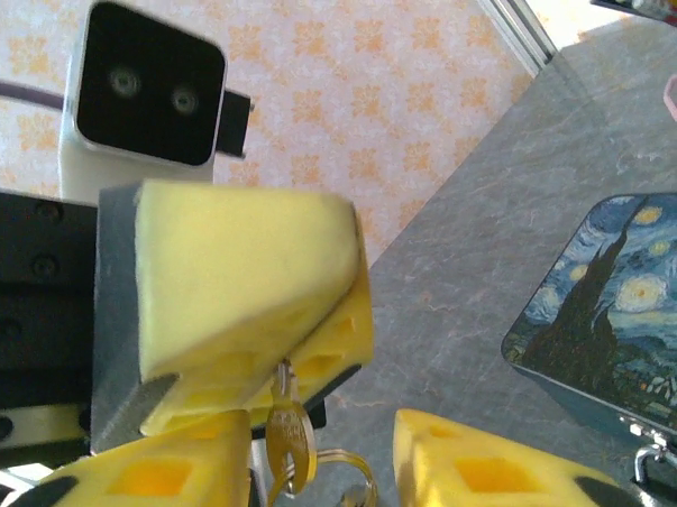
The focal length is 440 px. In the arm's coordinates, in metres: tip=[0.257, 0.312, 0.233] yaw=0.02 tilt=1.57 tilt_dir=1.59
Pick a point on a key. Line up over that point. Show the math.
Key: pixel (286, 431)
Where the gripper would land: (324, 430)
Error right in the image ≈ -0.001 m
Error up in the image ≈ -0.006 m
Image right, in the arm's axes = (cos(yaw), sin(yaw)) = (cos(0.02), sin(0.02)) = (1.000, 0.020)
Image up, in the arm's axes = (-sin(yaw), cos(yaw)) = (-0.020, 1.000)
Move = error right · image right + error up · image up = -0.001 · (1.000, 0.020) + (-0.006) · (-0.020, 1.000) = (-0.001, -0.006) m
Target = tip + move = (0.257, 0.312) + (-0.001, -0.006) = (0.256, 0.306) m
Length of the move = √((-0.001)² + (-0.006)²) = 0.006 m
Lined up before the move (within 0.02 m)? 0.006 < 0.02, so yes
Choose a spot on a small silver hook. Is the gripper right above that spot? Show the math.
Small silver hook: pixel (645, 454)
Where the gripper would land: (324, 430)
Error right in the image ≈ 0.040 m
Error up in the image ≈ 0.075 m (measured parallel to the ground, though from here the point appears below the landing spot)
Image right, in the arm's axes = (cos(yaw), sin(yaw)) = (cos(0.02), sin(0.02)) = (1.000, 0.020)
Image up, in the arm's axes = (-sin(yaw), cos(yaw)) = (-0.020, 1.000)
Move = error right · image right + error up · image up = 0.040 · (1.000, 0.020) + 0.075 · (-0.020, 1.000) = (0.038, 0.076) m
Target = tip + move = (0.257, 0.312) + (0.038, 0.076) = (0.295, 0.388) m
Length of the move = √(0.038² + 0.076²) = 0.085 m
Lined up (within 0.02 m)? 0.085 ≥ 0.02, so no
